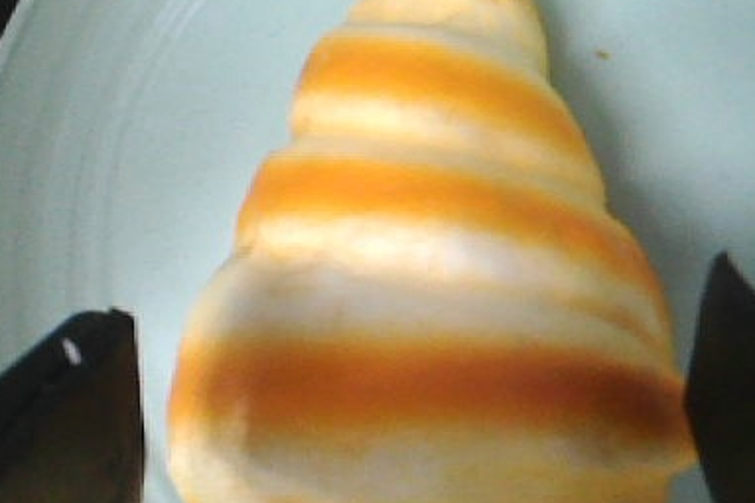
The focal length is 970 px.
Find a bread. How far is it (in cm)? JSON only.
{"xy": [424, 407], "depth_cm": 12.5}
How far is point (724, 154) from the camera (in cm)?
17.6
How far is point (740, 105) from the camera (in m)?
0.176
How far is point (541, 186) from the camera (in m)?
0.148
